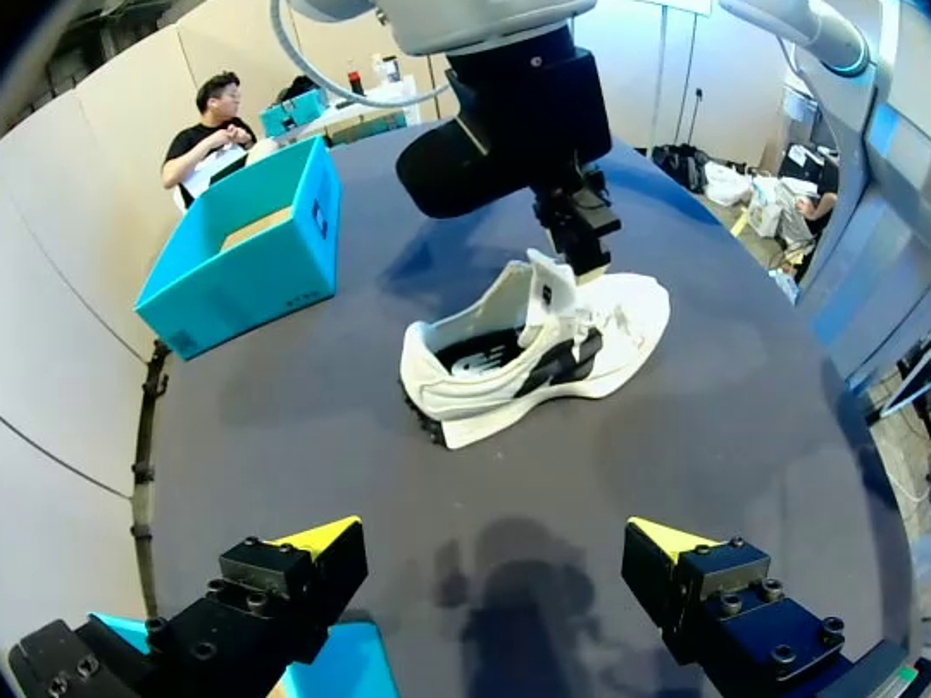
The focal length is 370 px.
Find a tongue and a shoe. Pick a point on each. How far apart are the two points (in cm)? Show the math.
Tongue: pixel (552, 295), depth ≈ 27.5 cm
Shoe: pixel (543, 338), depth ≈ 28.4 cm
Difference across the image ≈ 3.3 cm
Depth difference = 28.4 − 27.5 = 0.9 cm
Distance = √(difference across the image² + depth difference²) = √(3.3² + 0.9²) = 3.4 cm
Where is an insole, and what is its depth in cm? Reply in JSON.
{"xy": [487, 352], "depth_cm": 34.1}
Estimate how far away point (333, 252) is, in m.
0.502
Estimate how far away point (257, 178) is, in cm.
54.1
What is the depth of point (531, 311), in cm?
28.3
